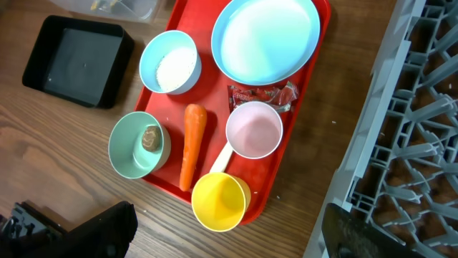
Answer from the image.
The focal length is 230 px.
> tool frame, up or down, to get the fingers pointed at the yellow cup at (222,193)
Move the gripper down.
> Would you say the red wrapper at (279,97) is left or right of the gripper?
Pretty sure it's right.
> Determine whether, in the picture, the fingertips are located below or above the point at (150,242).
The fingertips appear above the point at (150,242) in the picture.
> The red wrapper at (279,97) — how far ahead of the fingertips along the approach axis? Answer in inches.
Roughly 10.5 inches.
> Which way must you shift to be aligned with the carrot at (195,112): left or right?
left
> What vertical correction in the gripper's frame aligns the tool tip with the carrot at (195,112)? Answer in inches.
It's 2.6 inches down.
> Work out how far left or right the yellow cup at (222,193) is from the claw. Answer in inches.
About 0.3 inches left, I think.
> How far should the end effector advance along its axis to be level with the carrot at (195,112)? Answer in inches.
That'd be 11.5 inches.
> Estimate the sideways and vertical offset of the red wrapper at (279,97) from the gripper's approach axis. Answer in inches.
It's 3.1 inches right and 1.2 inches down.
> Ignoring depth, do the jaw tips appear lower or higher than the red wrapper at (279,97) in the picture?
In the picture, the jaw tips appear lower than the red wrapper at (279,97).
